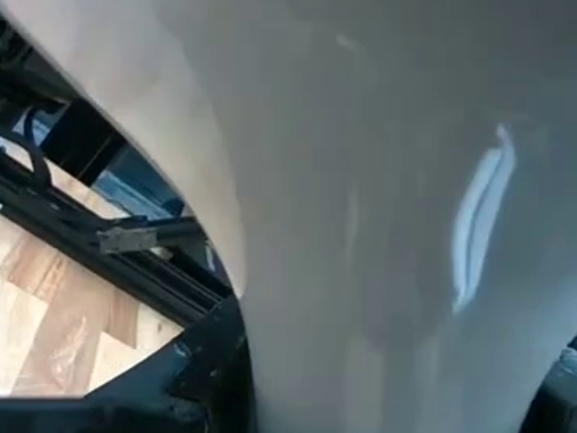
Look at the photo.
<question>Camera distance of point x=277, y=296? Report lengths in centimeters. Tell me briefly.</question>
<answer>Looking through the camera, point x=277, y=296 is about 6 cm away.</answer>
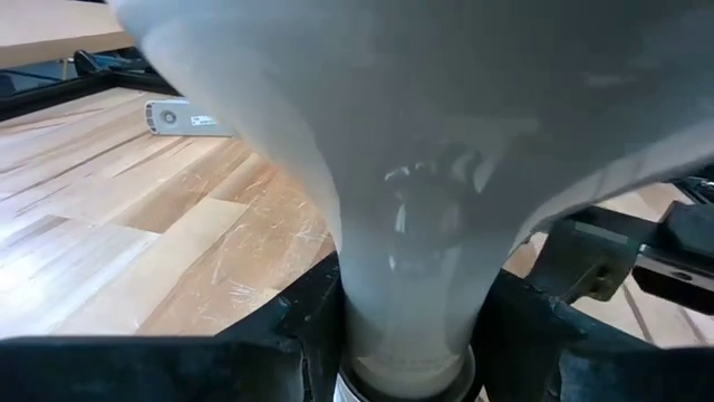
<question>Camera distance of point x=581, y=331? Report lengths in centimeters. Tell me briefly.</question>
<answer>Looking through the camera, point x=581, y=331 is about 6 cm away.</answer>
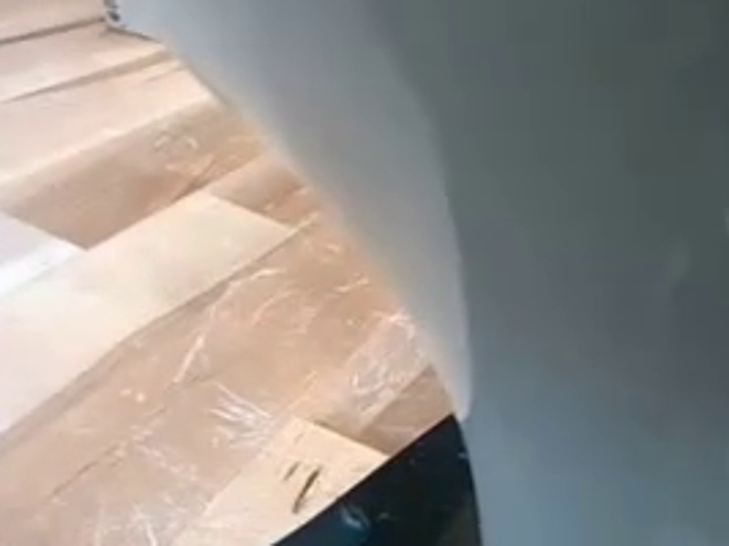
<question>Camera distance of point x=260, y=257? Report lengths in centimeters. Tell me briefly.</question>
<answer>Looking through the camera, point x=260, y=257 is about 30 cm away.</answer>
